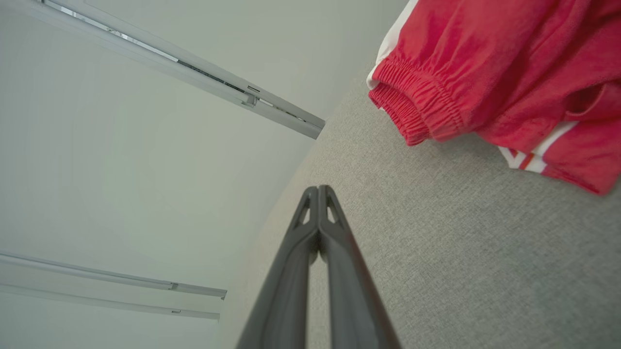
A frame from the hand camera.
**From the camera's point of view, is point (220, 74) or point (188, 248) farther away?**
point (188, 248)

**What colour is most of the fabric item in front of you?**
It is mostly red.

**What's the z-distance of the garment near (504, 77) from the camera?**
12.1cm

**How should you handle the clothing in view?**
Pinch a fold or an edge of the fabric gently and lift it slowly so it doesn't snag or slip.

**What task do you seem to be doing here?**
I seem to be handling a piece of clothing, perhaps to pick it up or fold it.

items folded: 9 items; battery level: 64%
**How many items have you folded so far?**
I have folded 9 items so far.

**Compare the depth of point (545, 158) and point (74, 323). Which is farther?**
point (74, 323)

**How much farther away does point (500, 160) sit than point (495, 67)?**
4.2cm

